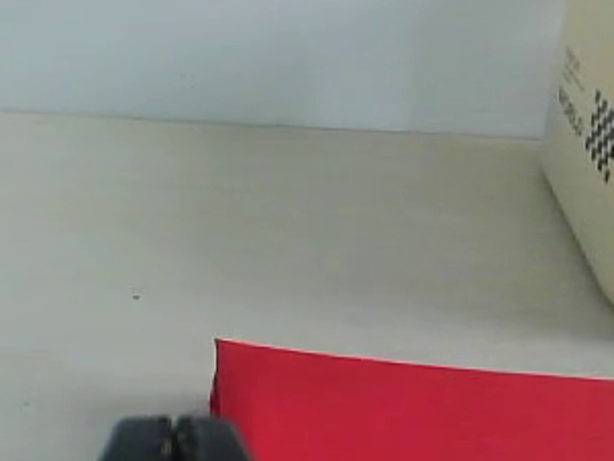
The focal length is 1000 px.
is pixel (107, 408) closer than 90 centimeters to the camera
yep
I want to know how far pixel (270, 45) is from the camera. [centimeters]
64.6 centimeters
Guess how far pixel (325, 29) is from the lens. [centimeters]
64.3 centimeters
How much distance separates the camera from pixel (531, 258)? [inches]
21.9 inches
